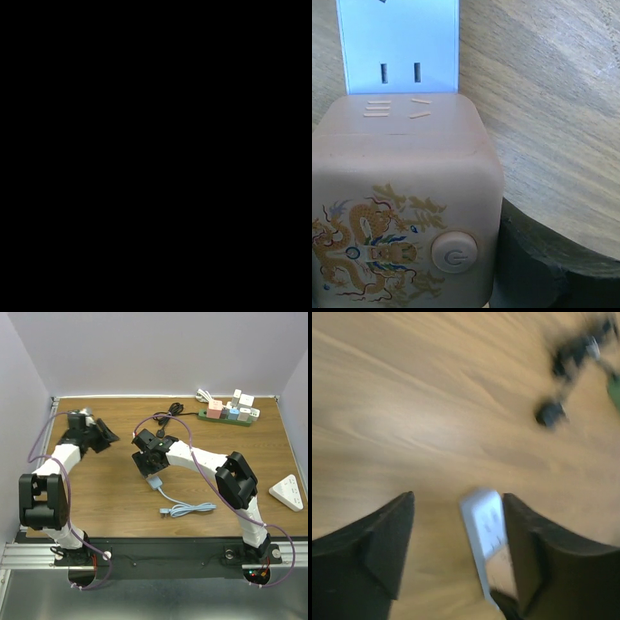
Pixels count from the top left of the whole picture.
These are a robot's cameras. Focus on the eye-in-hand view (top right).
Input: Has the pink cube plug @ <398, 200> got more than 20cm of space between it and the camera?
Output: No.
Input: The white socket strip @ <398, 11> from the surface at <338, 240>, distance?
Output: 8.1cm.
Input: How much is the distance from the pink cube plug @ <398, 200> to the surface at <537, 119>?
Output: 10.1cm.
Input: Is the surface at <338, 240> nearer to the point the photo was taken from than the white socket strip @ <398, 11>?
Output: Yes.
Input: Checking: how far is the surface at <369, 3> from the surface at <534, 54>?
Output: 7.5cm.
Input: Is the surface at <369, 3> nearer the camera than the surface at <537, 119>, or is it the reverse?
Output: The surface at <369, 3>.
